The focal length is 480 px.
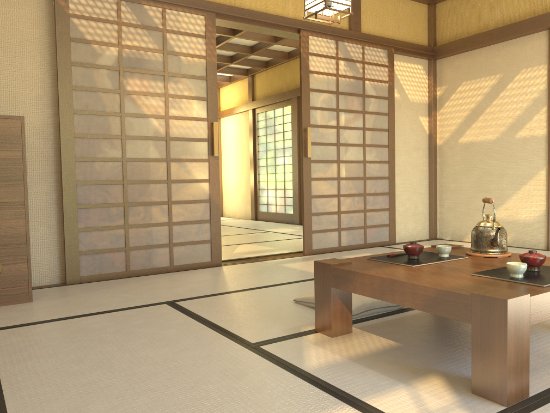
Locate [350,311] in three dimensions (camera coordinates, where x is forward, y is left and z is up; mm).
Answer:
(2337, -368, -507)

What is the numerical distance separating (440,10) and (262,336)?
5130 mm

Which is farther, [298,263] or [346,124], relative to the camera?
[346,124]

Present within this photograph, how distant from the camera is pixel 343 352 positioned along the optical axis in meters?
2.08

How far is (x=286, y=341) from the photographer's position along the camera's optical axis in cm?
224

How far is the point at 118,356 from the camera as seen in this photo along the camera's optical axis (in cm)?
209

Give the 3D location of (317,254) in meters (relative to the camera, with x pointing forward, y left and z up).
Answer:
(4.91, -0.43, -0.49)

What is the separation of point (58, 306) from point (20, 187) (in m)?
0.79

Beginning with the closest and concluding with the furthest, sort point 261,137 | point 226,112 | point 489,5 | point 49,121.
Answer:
point 49,121 < point 489,5 < point 261,137 < point 226,112

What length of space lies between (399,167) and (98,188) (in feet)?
11.5

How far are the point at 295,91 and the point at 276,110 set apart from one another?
0.77 metres

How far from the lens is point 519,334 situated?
62.0 inches

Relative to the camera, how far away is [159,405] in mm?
1612

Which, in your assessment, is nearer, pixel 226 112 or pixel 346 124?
pixel 346 124

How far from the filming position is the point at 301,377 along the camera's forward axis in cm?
182

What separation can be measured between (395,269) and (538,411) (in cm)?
78

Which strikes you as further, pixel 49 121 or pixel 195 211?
pixel 195 211

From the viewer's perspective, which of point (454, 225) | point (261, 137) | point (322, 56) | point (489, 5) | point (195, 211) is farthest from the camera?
point (261, 137)

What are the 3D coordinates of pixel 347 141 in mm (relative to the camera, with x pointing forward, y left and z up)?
(5181, -780, 692)

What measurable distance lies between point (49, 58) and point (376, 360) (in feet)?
10.6

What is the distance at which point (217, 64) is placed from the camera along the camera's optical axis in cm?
915

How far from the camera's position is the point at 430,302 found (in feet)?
5.86

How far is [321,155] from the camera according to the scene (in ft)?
16.4
